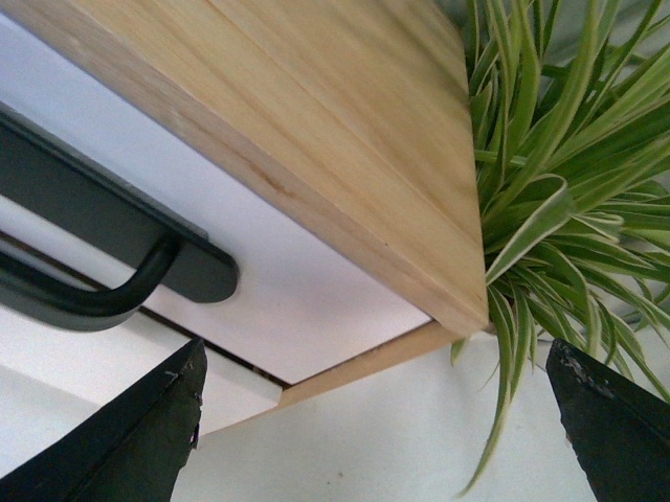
depth reading for the bar handle at <99, 224> (inches): 4.5
range to the surface at <627, 178> (inches): 7.0
the surface at <270, 43> depth value (inches): 4.8
farther item, the surface at <375, 325> vs the surface at <147, 445>: surface at <375, 325>
viewer distance to the surface at <322, 106> (inches): 4.9
line length the bar handle at <99, 224> to the surface at <147, 445> (inches): 2.6
distance camera to the surface at <129, 197> (inches): 4.2
